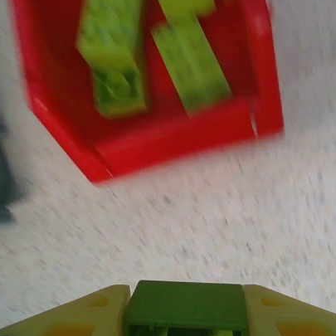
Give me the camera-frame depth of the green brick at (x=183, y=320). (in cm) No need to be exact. I'd estimate 8 cm.
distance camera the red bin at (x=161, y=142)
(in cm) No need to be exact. Depth: 18 cm.
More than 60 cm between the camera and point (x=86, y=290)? No.
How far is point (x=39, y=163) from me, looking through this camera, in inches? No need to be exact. About 10 in from the camera.
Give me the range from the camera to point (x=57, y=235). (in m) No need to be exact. It's 0.24 m away.
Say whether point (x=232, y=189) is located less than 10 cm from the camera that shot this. No.
